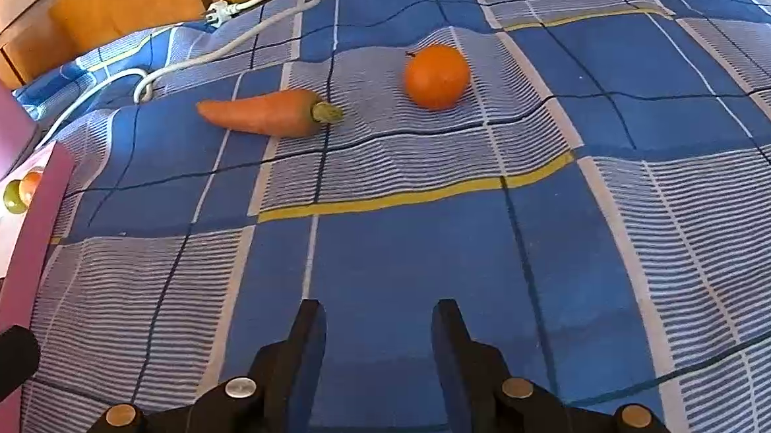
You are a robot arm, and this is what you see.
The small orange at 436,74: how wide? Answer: 1.4 in.
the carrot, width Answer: 1.0 in.
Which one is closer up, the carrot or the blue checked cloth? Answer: The blue checked cloth.
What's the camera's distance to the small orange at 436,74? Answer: 8.5 in.
